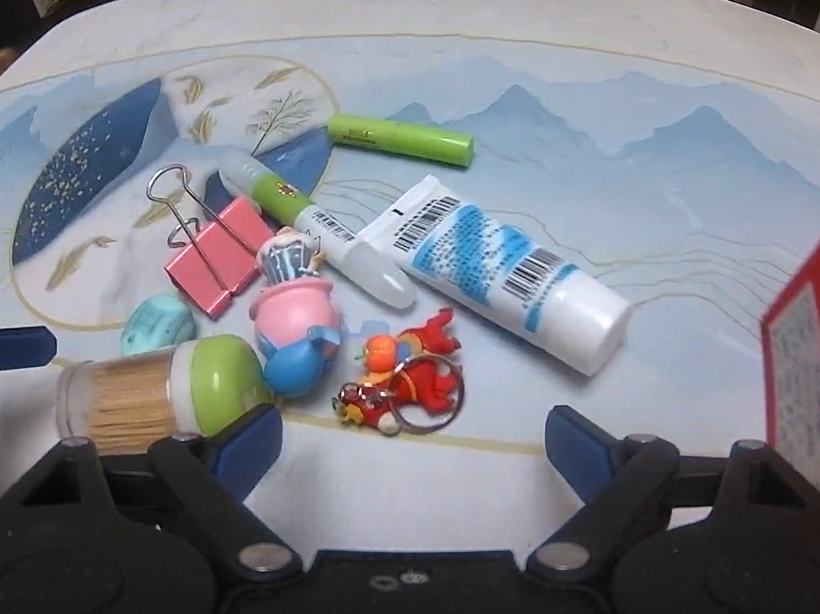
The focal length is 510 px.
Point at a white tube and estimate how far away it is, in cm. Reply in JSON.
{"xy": [480, 262], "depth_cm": 20.1}
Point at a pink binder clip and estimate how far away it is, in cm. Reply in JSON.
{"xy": [214, 265], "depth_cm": 22.0}
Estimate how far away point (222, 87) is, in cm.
33.3
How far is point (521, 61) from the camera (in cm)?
32.0
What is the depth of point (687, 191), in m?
0.25
